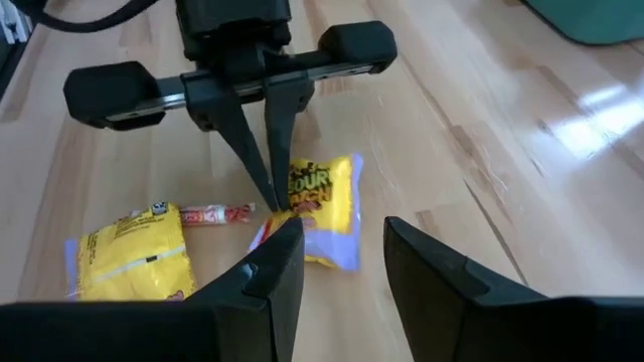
What's the fingertip-to-target distance if the target is the small yellow packet near (128, 262)? 15 centimetres
